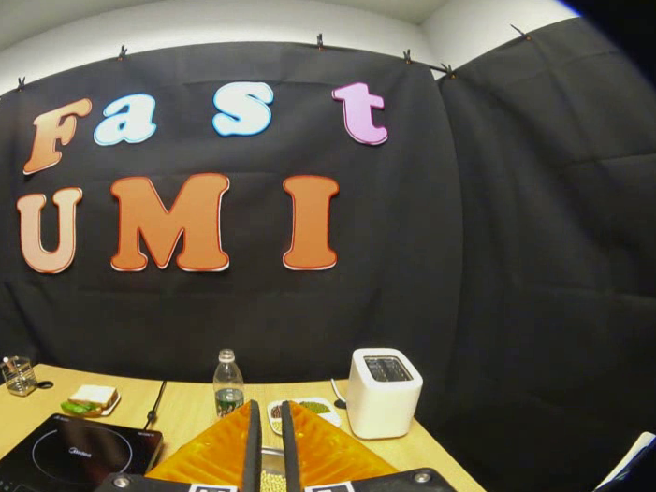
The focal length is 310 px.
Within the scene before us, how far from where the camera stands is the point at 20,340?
1.639 feet

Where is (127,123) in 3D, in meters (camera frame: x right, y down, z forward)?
(-0.549, -0.428, 0.658)

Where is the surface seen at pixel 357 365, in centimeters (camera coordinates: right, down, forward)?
(6.6, 25.6, 53.3)

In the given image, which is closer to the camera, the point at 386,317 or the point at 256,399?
the point at 256,399

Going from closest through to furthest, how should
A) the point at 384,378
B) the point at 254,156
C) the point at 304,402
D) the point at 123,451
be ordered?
the point at 123,451 < the point at 384,378 < the point at 304,402 < the point at 254,156

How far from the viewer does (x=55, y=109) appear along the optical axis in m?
0.59

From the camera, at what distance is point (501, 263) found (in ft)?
2.61

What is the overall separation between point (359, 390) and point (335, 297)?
1.207 feet

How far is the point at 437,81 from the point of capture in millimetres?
1058

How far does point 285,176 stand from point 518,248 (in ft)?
2.34

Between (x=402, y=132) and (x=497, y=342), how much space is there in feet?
2.61

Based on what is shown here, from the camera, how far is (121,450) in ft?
0.90

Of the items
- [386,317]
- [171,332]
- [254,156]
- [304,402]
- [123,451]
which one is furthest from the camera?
[386,317]

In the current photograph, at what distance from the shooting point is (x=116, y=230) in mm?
640

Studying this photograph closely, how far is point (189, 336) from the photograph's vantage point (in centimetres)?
70.5

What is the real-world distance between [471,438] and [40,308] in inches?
55.27

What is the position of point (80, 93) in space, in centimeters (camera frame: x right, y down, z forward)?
(-77.5, -63.8, 61.8)

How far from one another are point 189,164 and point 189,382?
2.296ft

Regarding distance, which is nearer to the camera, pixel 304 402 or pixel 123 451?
pixel 123 451

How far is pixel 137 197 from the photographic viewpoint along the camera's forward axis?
0.65 metres

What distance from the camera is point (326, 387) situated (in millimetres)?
680

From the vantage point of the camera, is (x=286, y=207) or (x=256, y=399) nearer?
(x=256, y=399)

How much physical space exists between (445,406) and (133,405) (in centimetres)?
93.1
